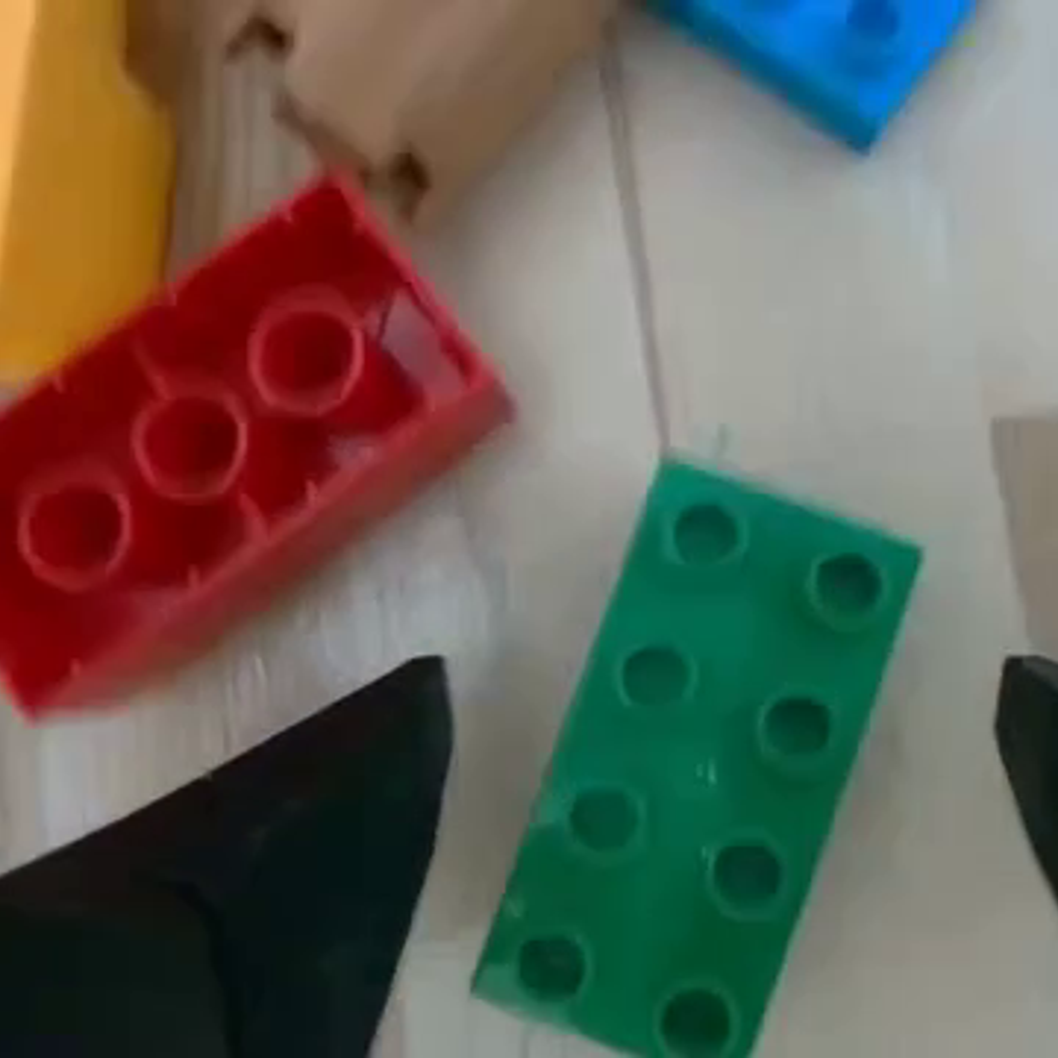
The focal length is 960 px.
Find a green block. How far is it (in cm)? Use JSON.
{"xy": [715, 724], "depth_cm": 10.4}
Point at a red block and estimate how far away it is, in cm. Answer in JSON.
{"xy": [289, 392], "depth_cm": 10.7}
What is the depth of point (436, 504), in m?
0.13
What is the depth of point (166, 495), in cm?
10.5
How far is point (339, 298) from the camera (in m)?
0.11
